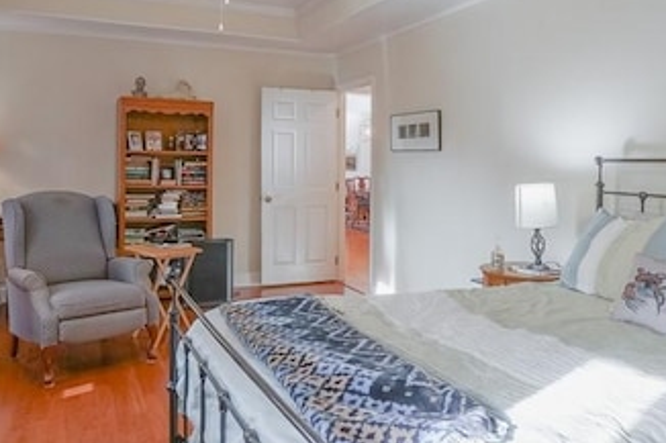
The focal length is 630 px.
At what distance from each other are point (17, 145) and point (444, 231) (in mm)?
3753

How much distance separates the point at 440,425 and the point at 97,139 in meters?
5.25

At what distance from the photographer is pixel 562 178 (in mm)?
3539

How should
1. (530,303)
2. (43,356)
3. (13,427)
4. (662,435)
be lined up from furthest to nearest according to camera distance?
(43,356), (13,427), (530,303), (662,435)

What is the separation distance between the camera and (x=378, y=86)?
5.57m

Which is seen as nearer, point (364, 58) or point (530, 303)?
point (530, 303)

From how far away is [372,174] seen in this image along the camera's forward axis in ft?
18.6

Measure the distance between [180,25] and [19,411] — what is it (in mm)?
3368

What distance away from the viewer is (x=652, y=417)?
4.38 feet

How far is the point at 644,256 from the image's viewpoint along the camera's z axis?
234cm

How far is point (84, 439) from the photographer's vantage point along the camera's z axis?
2.99m

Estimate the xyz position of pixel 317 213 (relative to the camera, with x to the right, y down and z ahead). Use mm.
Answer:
(-148, -96, 6500)

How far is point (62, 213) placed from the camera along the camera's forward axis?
4.28m

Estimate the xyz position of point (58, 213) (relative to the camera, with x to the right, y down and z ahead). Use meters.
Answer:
(-1.83, -0.06, 4.27)

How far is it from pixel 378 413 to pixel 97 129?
16.9 ft

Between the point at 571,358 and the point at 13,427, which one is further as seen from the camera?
the point at 13,427

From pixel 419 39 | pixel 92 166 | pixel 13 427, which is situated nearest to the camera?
pixel 13 427

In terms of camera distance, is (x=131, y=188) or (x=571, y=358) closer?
(x=571, y=358)

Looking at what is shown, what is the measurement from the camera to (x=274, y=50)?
6221 mm

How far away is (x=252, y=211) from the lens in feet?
21.0

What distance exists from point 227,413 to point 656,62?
2.53 m

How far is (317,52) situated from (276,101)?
2.26 feet

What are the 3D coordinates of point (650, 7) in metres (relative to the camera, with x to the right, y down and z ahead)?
(1.54, -1.04, 2.93)
